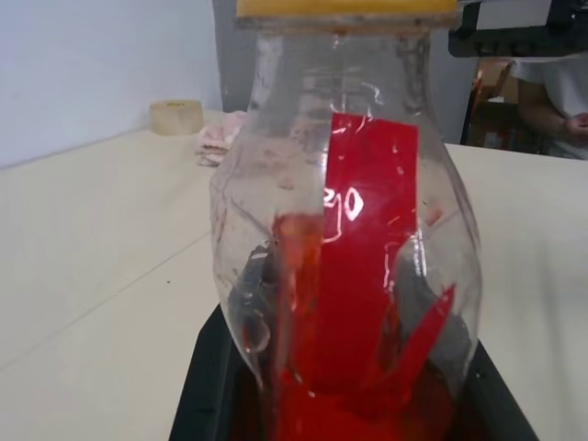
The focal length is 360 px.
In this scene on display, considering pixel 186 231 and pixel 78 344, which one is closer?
pixel 78 344

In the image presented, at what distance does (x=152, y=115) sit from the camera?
2.250 ft

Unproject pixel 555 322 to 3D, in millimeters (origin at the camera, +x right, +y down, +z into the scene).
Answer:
(185, 71, 254)

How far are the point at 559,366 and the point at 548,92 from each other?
0.98m

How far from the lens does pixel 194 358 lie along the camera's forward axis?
6.6 centimetres

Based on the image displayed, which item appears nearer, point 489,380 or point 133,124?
point 489,380

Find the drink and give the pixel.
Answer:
(367, 404)

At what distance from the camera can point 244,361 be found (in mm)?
64

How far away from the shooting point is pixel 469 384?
6.6 centimetres

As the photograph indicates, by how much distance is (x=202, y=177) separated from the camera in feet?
1.61

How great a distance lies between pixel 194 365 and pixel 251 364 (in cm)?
1.1

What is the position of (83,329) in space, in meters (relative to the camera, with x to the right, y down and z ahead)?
(-0.153, 0.078, 0.260)

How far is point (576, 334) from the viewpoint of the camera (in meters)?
0.24

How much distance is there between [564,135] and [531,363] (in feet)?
3.07

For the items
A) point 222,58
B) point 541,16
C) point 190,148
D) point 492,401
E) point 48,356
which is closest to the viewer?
point 492,401

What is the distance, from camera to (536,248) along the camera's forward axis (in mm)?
330

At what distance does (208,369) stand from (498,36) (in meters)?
0.19

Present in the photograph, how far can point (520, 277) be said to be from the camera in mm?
297
